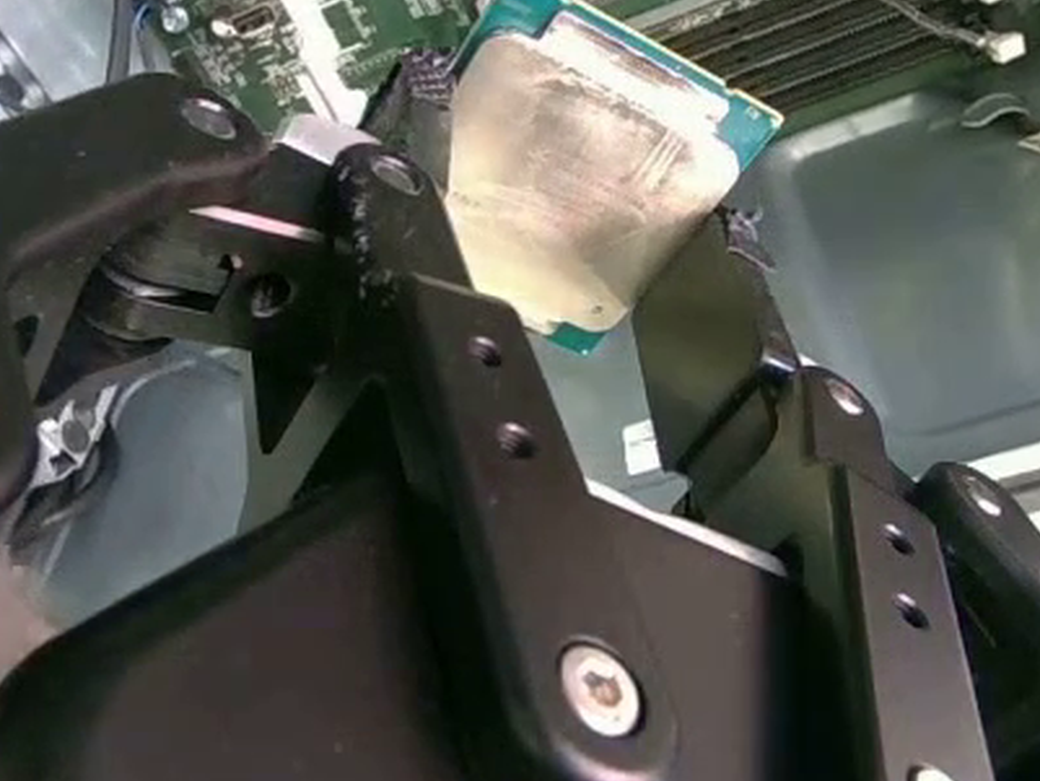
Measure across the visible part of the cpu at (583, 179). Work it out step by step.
Real size ≈ 4.0 cm
Opposite edges: (450, 102), (683, 237)
Size in the image = sqrt((683 - 450)^2 + (237 - 102)^2) = 269 px
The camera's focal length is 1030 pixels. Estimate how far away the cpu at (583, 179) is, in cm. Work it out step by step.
Depth = focal length * real size / size in the image = 1030 * 4.0 / 269 = 15.3 cm
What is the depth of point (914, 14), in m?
0.300
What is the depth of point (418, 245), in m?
0.103
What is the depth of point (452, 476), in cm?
7.3
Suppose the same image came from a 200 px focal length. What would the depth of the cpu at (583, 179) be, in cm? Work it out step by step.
Depth = focal length * real size / size in the image = 200 * 4.0 / 269 = 3.0 cm
